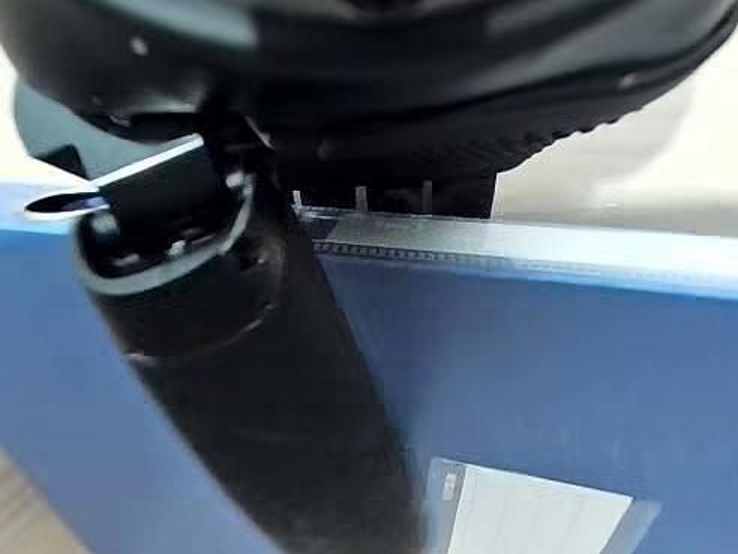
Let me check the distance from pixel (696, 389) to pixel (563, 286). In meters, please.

around 0.039 m

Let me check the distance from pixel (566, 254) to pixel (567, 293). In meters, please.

around 0.008 m

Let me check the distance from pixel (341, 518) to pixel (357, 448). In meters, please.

around 0.017 m

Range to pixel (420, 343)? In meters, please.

around 0.101 m

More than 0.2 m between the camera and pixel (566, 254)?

no

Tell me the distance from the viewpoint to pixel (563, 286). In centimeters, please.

around 9.2 cm

